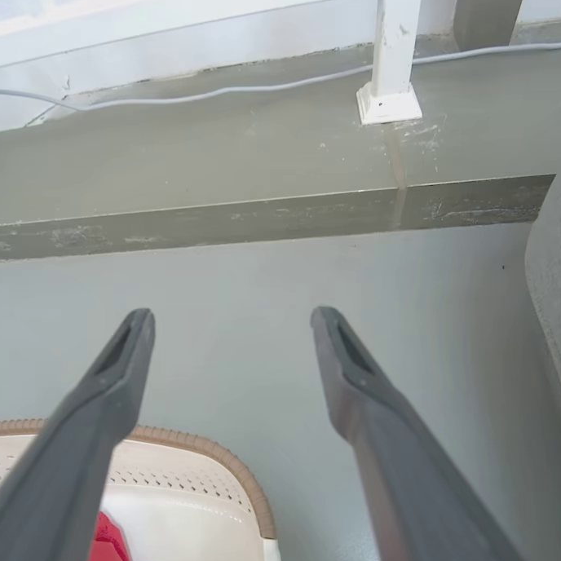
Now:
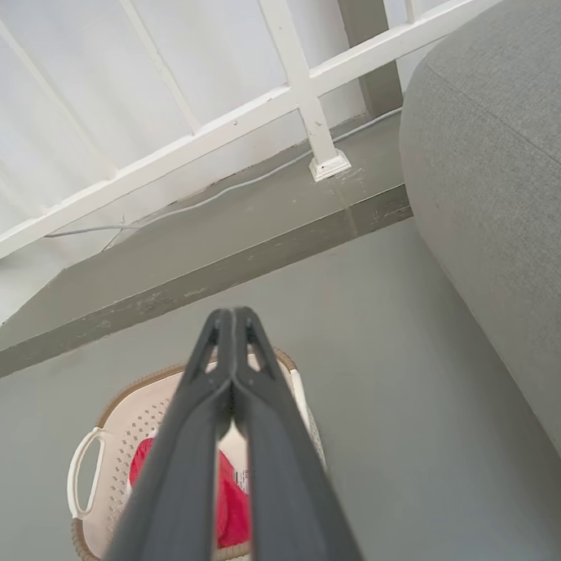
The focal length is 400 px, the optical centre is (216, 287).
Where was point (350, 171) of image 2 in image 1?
[418, 124]
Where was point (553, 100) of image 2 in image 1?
out of view
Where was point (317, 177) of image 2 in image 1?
[367, 117]
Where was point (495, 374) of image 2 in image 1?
[557, 553]
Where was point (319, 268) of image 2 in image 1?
[328, 262]
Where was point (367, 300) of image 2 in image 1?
[389, 344]
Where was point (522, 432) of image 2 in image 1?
out of view
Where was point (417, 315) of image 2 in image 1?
[460, 399]
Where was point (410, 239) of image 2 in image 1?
[473, 263]
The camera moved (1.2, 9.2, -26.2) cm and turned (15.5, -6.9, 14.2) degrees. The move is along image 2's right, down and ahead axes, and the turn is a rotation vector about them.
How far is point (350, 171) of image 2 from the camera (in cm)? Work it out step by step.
Match in image 1: (418, 124)
Lens distortion: small
Without the rotation = (418, 124) rotated by (-15.5, 6.9, -14.2) degrees = (428, 185)
Shift in x = 428 - 350 = 78 px
Pixels from centre = 428 - 216 = 212 px
Depth = (focal length · move right - pixels from centre · move ahead) / shift = (400 · 1.2 - 212 · (-26.2)) / 78 = (480 - (-5554.4)) / 78 = 6034.4 / 78 = 77.4 cm
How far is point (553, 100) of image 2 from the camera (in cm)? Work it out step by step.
Match in image 1: out of view, so can't triangulate
Depth by eye ≈ 25.0 cm
